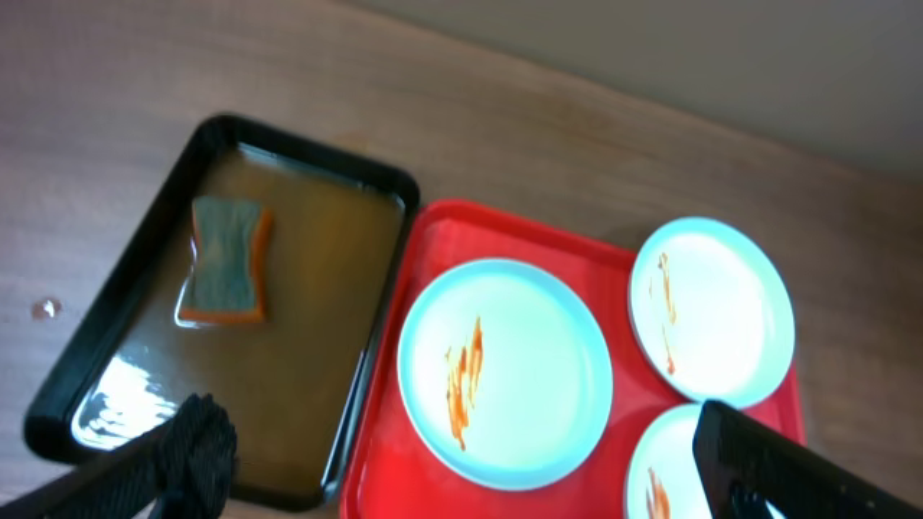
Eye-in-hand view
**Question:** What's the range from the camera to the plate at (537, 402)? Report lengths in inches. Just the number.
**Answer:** 15.5

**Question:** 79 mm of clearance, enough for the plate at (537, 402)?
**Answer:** nope

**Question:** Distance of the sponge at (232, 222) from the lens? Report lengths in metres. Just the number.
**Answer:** 0.353

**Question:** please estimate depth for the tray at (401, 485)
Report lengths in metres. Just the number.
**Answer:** 0.343

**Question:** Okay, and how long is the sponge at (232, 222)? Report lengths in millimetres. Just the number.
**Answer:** 95

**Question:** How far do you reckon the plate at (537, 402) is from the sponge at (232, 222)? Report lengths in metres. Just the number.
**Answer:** 0.282

